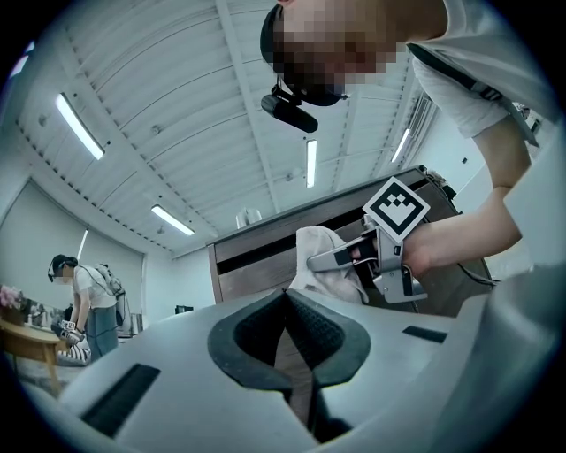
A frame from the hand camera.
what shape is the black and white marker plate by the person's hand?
It's a square, tilted so it looks like a diamond.
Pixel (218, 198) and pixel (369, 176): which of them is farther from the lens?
Pixel (369, 176), it's more distant.
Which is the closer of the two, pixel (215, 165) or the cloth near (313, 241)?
Should be the cloth near (313, 241).
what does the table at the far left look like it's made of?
It looks like light-colored wood.
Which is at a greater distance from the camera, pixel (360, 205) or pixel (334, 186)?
Pixel (334, 186), by depth.
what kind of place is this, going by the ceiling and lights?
It's a bright indoor room with a white ribbed ceiling and strip lights.
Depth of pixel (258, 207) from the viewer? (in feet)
I'd estimate 12.4 ft.
